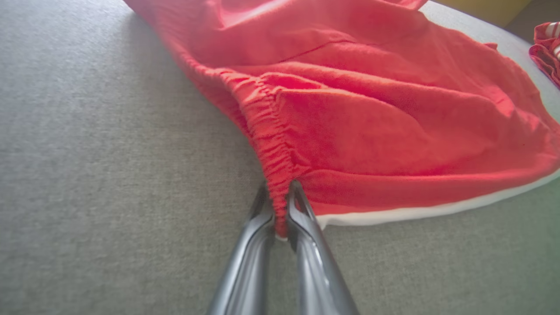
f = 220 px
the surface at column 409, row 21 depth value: 17 centimetres.
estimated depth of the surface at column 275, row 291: 10 centimetres.
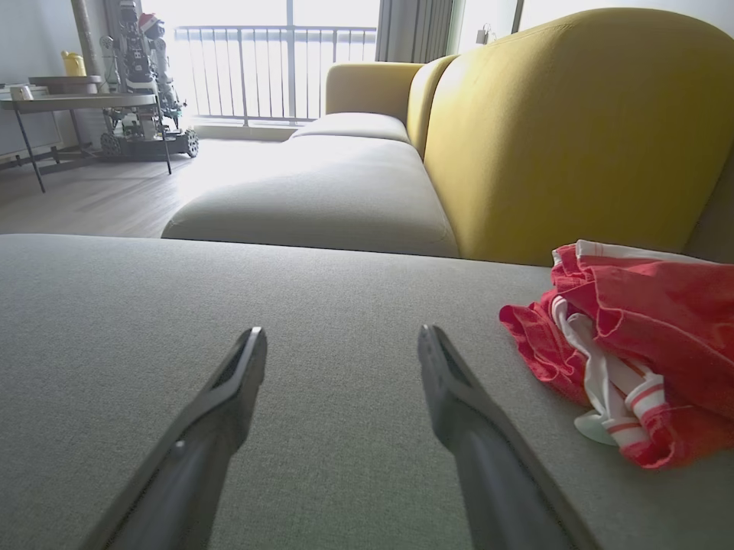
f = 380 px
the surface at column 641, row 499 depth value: 22 centimetres.
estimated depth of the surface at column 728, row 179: 51 centimetres.
